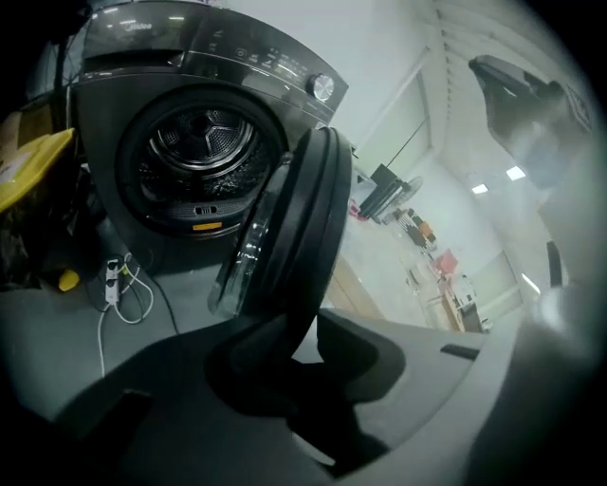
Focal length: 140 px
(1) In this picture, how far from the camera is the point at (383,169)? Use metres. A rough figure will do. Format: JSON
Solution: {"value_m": 2.1}
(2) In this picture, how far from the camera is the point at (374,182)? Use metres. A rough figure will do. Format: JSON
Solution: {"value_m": 1.5}
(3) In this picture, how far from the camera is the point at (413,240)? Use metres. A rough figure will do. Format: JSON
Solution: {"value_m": 4.5}
